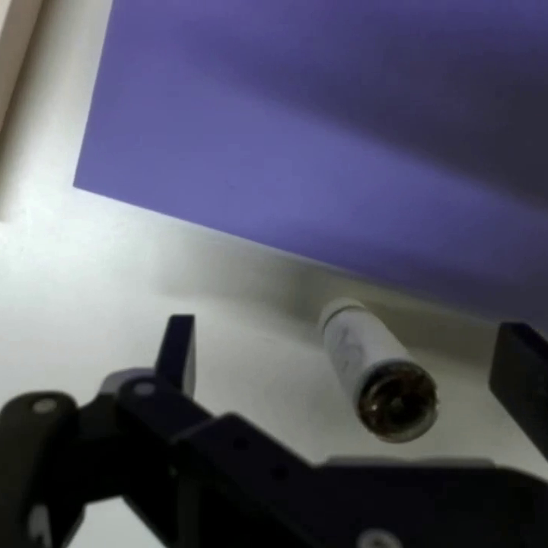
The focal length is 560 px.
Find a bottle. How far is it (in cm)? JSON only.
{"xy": [390, 387], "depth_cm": 15.4}
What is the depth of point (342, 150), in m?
0.22
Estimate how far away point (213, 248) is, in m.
0.22
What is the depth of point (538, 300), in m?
0.23
